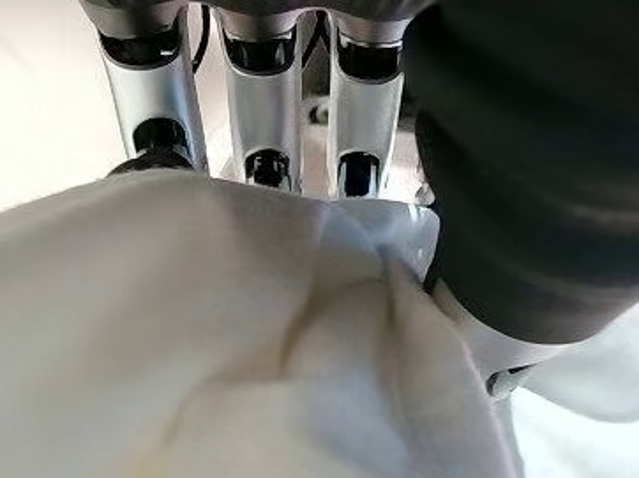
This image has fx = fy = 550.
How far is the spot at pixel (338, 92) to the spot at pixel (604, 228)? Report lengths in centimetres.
10.3 cm
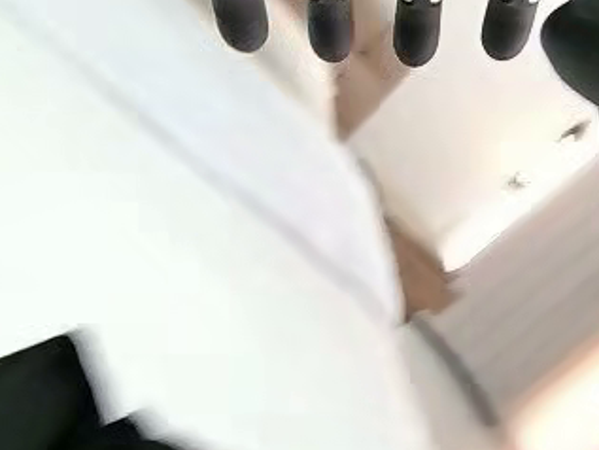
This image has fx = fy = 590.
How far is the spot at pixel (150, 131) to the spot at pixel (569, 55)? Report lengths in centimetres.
69.6 cm
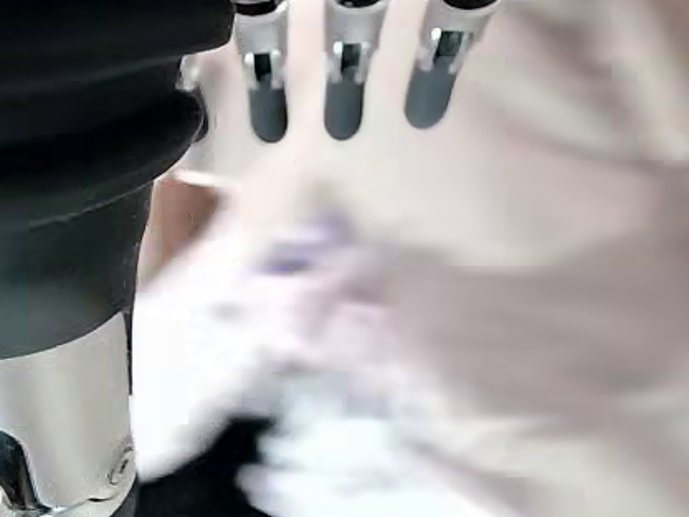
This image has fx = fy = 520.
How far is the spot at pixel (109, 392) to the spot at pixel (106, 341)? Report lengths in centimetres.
0.9 cm
